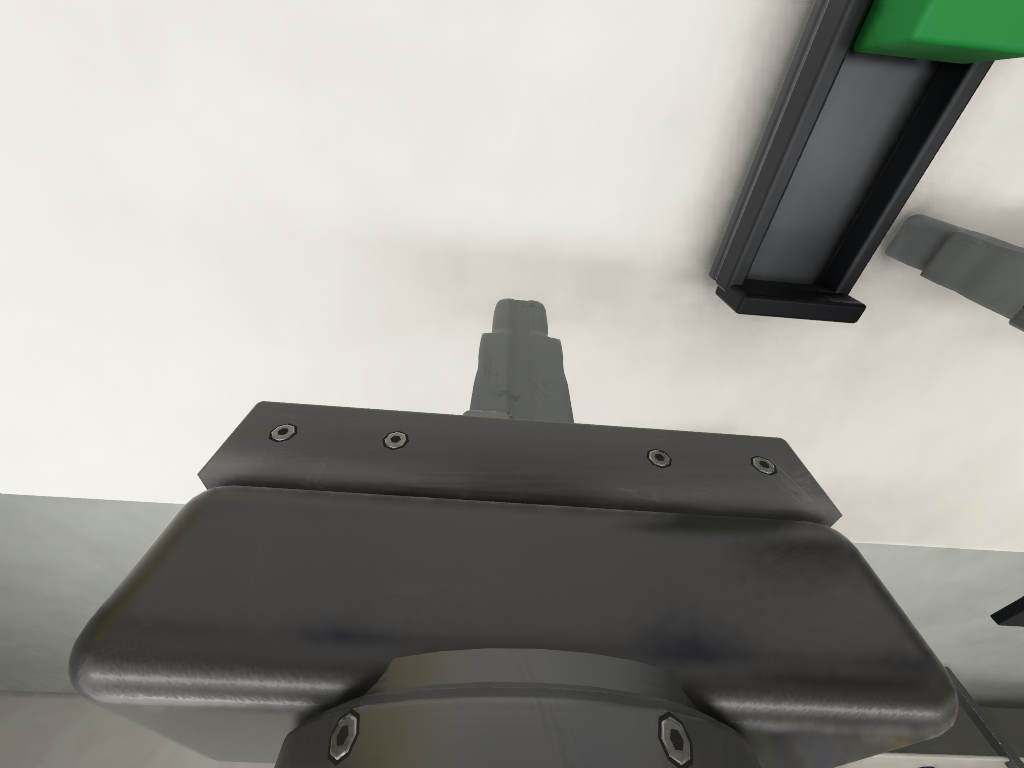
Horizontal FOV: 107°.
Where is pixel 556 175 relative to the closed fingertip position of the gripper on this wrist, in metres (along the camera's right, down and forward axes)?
(0.019, -0.074, 0.023)

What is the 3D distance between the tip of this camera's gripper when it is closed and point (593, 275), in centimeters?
7.5

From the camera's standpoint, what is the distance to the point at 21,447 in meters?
0.296

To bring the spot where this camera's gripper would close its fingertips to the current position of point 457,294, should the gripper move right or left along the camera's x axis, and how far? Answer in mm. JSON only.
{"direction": "left", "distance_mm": 34}

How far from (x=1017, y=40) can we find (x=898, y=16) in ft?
0.112

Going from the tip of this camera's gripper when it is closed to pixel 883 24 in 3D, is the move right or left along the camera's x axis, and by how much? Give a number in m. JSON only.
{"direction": "right", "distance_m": 0.119}

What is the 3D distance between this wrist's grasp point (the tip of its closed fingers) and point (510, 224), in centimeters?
6.7

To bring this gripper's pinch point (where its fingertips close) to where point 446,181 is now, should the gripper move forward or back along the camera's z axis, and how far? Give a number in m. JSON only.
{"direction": "forward", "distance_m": 0.025}

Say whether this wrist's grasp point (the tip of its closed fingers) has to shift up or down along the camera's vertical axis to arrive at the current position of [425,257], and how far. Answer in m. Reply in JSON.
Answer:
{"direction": "up", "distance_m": 0.042}

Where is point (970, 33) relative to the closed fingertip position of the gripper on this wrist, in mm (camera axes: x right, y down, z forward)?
(136, -79, -46)

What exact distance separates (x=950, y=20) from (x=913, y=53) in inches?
0.77

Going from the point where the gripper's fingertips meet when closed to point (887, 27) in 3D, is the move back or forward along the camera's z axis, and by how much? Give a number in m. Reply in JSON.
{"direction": "back", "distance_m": 0.038}

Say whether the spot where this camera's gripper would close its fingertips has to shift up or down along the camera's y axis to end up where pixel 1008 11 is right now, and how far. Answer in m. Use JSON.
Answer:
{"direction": "up", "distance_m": 0.083}

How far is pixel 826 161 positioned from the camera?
170 millimetres

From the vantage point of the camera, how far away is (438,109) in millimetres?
170

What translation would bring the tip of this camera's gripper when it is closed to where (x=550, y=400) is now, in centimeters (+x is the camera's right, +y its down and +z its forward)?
(0.8, 3.1, -5.7)

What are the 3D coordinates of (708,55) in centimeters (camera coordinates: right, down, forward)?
(8.2, -13.7, 15.9)

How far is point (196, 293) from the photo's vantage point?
0.728 ft

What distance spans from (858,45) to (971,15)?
2.8 centimetres

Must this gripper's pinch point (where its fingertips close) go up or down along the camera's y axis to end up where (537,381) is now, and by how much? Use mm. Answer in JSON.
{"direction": "down", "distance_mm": 26}
